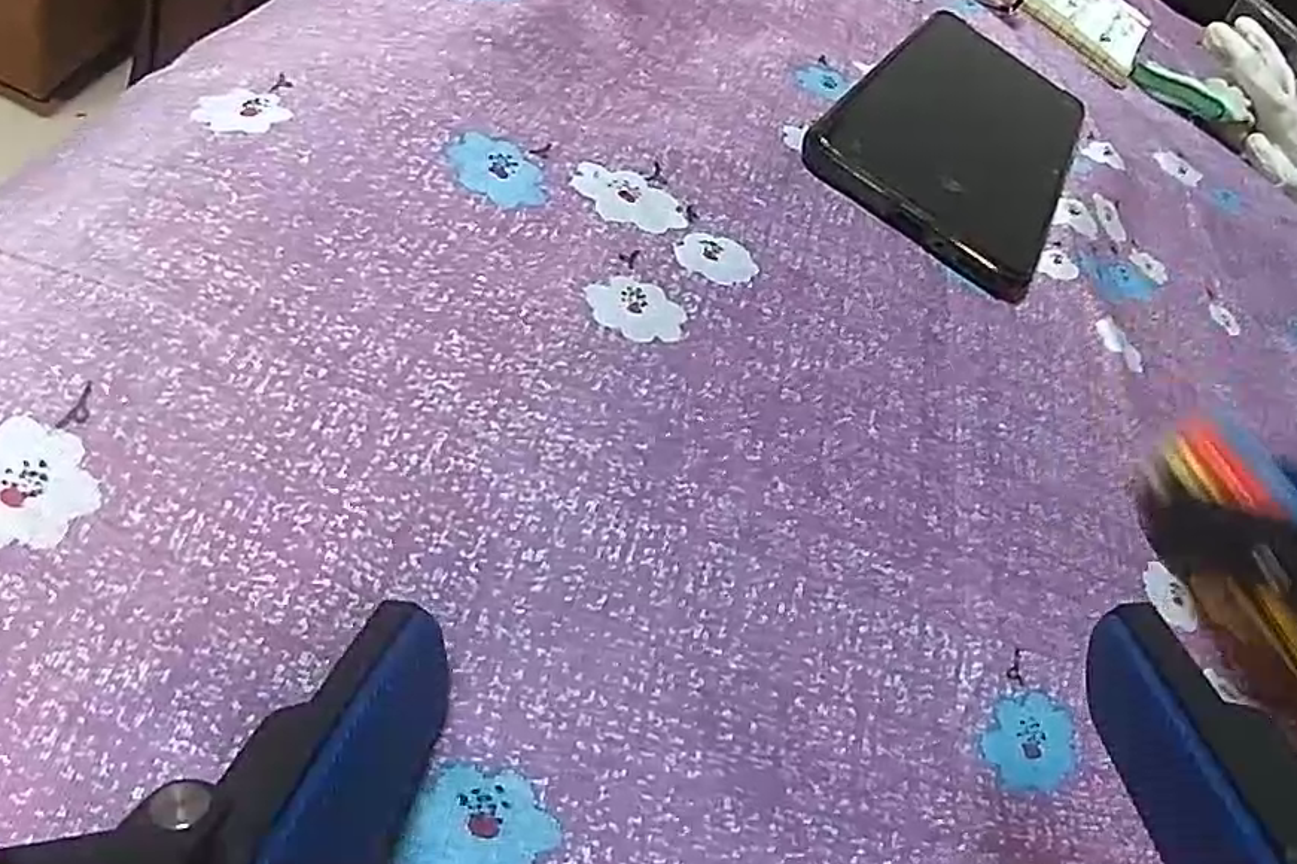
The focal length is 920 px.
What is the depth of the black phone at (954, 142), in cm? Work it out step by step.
Physical span ≈ 7.7 cm
Endpoints: (860, 79), (1054, 210)
Span in pixels = √((1054 − 860)² + (210 − 79)²) = 234 px
Depth = focal length × physical span ÷ span in pixels = 920 × 7.7 ÷ 234 = 30.3 cm
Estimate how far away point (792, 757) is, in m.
0.13
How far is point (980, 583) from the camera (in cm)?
17.4
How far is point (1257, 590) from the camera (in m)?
0.18
